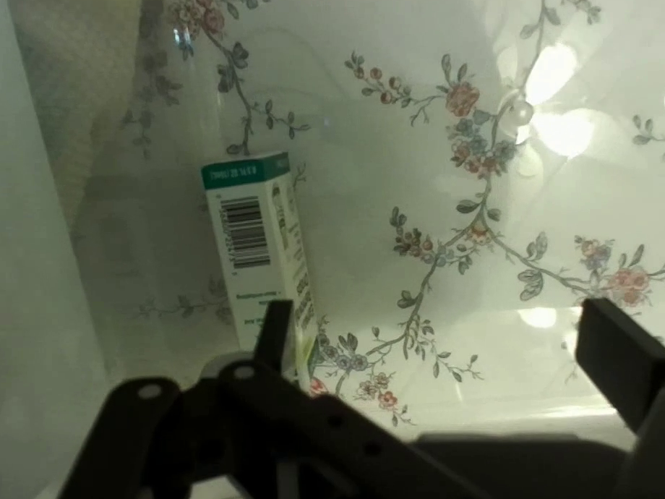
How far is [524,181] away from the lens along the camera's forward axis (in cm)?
24.8

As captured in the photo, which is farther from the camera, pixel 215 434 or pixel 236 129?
pixel 236 129

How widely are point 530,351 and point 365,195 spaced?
0.374ft

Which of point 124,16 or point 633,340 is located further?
point 124,16

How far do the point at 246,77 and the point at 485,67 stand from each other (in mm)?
108

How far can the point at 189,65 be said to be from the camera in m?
0.24

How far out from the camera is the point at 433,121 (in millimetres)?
244

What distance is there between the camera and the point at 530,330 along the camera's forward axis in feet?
0.86

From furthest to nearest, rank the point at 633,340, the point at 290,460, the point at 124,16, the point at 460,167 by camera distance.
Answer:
the point at 460,167, the point at 124,16, the point at 633,340, the point at 290,460

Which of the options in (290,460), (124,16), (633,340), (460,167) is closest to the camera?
(290,460)

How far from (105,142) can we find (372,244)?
0.439 ft

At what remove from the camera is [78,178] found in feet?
0.76

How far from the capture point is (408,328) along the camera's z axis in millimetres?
267

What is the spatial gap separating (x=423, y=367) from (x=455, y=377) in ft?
0.06

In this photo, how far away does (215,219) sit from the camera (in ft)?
0.70

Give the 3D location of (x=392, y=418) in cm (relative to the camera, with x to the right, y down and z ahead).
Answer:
(3.2, 8.9, 27.8)

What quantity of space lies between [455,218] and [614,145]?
0.256 feet

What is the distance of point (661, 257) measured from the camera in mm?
251

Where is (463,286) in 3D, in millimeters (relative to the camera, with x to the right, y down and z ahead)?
(65, 18, 260)

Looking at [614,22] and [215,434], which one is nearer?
[215,434]

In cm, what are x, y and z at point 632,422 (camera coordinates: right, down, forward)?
(7.5, 4.3, 13.1)

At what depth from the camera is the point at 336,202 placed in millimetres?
255

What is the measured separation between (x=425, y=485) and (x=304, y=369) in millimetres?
161
